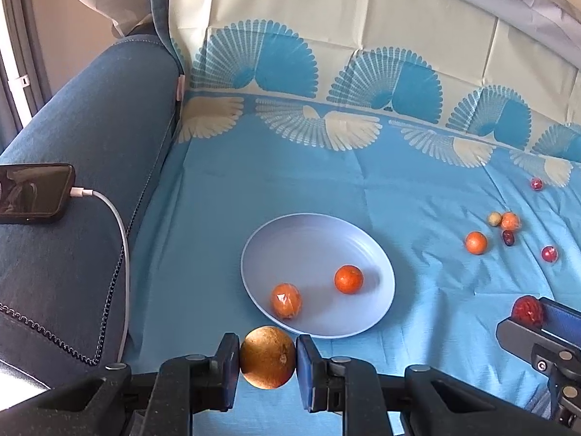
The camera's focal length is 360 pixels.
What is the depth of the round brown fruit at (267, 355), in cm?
13.9
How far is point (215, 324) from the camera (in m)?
0.400
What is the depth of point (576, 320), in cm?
14.9
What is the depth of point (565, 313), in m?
0.155
